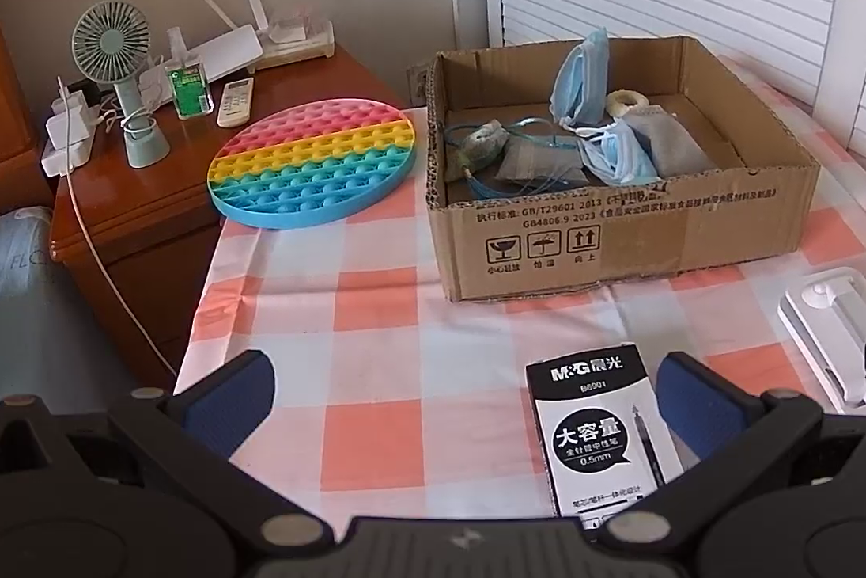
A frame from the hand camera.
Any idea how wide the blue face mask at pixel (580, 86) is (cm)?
4 cm
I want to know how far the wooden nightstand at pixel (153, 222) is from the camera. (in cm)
61 cm
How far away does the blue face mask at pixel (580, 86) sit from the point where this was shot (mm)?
476 mm
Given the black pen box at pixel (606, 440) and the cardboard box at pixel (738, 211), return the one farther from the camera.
the cardboard box
